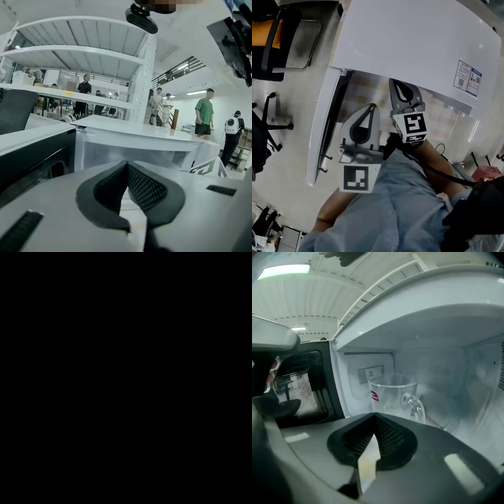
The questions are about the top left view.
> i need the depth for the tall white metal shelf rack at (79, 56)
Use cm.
69.1 centimeters
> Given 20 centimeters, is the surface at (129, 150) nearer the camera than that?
no
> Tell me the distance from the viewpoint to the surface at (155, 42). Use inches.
40.3 inches
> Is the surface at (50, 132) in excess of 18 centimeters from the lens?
no
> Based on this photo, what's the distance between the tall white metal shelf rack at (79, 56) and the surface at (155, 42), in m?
1.172 meters
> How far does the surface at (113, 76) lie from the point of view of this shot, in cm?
117.4 centimeters
